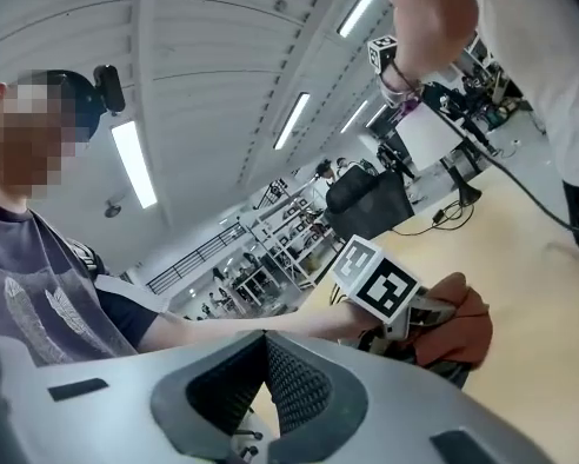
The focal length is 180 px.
How far away from the viewer does the spot at pixel column 193, row 119 sit?
A: 22 feet B: 14 feet C: 6 feet D: 9 feet
C: 6 feet
How much farther into the scene does the spot at pixel column 277, row 192 lie than the spot at pixel column 182, row 161?
A: 7 feet B: 13 feet
A: 7 feet
How far away does the spot at pixel column 326, row 116 sit from the point where this was shot?
A: 13 feet B: 7 feet
A: 13 feet
If you measured straight from the spot at pixel column 326, row 116 to the spot at pixel column 193, row 119 with a ruler, what would you get?
A: 11 feet B: 22 feet C: 87 feet D: 44 feet
A: 11 feet
If I'm looking through this camera, how far away is the spot at pixel column 234, row 110?
A: 3 feet B: 7 feet
B: 7 feet
How far back from the lens is the spot at pixel column 253, row 289?
A: 7 feet B: 12 feet
B: 12 feet
Check: the spot at pixel column 379, row 256 nearer than 1 foot to camera?
A: No B: Yes
B: Yes
